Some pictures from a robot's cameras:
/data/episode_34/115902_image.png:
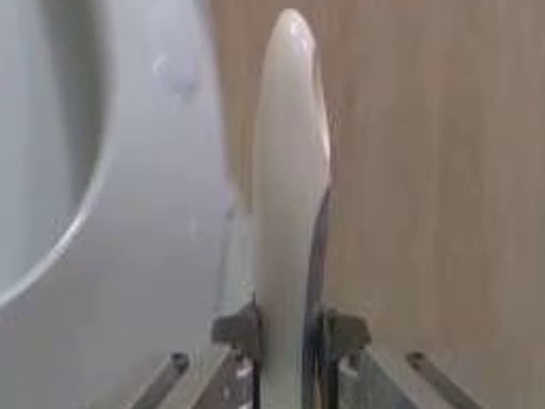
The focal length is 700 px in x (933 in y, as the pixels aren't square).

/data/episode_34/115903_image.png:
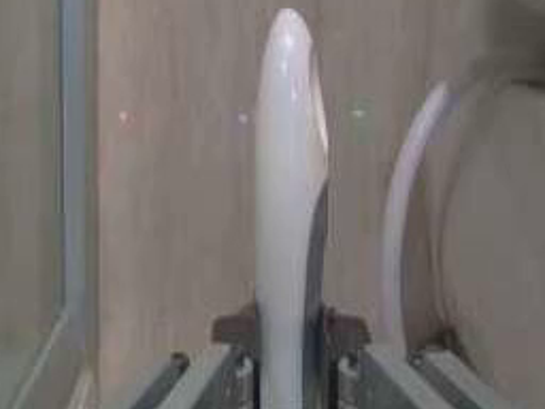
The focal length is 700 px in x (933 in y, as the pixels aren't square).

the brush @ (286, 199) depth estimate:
20.2 cm.
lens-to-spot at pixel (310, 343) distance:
20.0 cm.
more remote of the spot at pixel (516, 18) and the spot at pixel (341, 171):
The spot at pixel (341, 171).
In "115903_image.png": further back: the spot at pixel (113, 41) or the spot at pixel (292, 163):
The spot at pixel (113, 41).
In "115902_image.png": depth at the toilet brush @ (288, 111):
21.1 cm.
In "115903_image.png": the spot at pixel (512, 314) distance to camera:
49.0 cm.
